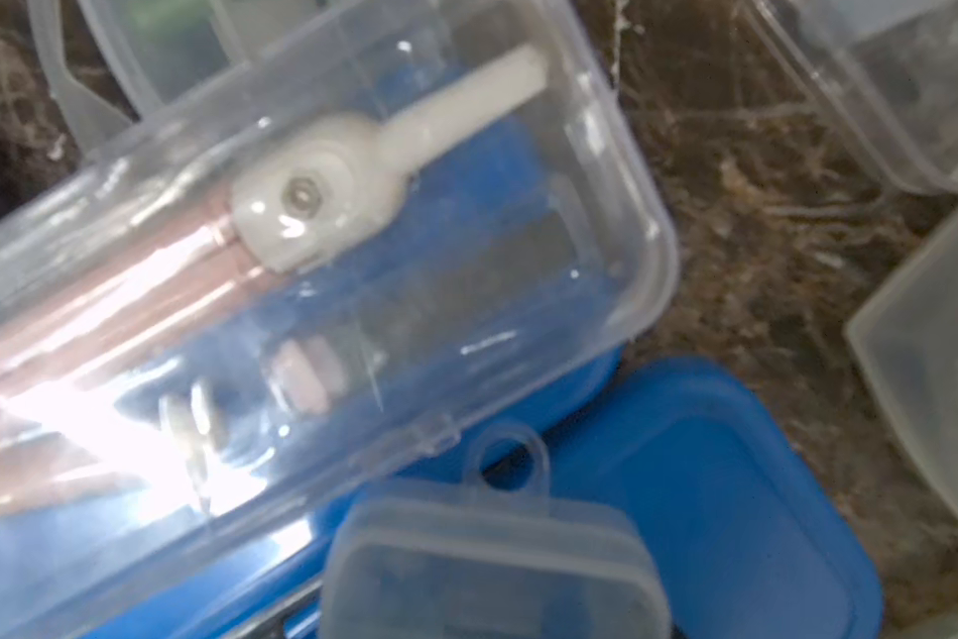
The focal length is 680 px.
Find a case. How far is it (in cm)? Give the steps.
Pixel: (205, 342)
Edge pixels: (17, 213), (226, 553)
Size in the image = √((226 − 17)² + (553 − 213)²) = 399 px
Physical size ≈ 4.5 cm
Depth = focal length × physical size ÷ size in the image = 680 × 4.5 ÷ 399 = 7.7 cm
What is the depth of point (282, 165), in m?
0.077
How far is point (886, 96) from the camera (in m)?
0.093
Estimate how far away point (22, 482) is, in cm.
8.3
